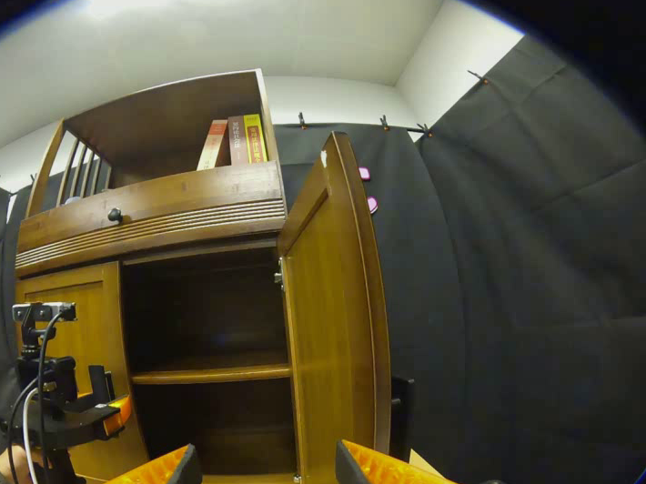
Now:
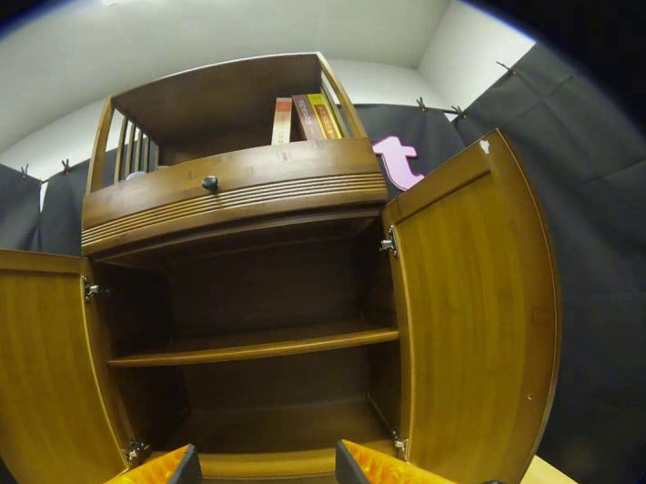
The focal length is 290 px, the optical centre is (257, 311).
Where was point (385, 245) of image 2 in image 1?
[277, 276]
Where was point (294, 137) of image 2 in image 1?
[220, 162]
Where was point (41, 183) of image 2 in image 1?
[10, 195]
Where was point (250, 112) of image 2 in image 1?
[192, 134]
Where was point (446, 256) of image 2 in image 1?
[309, 290]
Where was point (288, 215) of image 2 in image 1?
[181, 245]
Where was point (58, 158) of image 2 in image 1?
[29, 171]
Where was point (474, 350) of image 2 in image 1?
[327, 398]
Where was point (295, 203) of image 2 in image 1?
[188, 233]
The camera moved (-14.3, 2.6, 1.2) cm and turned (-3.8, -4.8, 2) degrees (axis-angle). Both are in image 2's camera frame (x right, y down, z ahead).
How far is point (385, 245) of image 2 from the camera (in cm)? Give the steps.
Match in image 1: (277, 276)
Lens distortion: too large to triangulate
Estimated depth ≈ 42.9 cm
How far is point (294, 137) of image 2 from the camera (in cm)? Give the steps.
Match in image 1: (220, 162)
Lens distortion: too large to triangulate
Estimated depth ≈ 60.4 cm
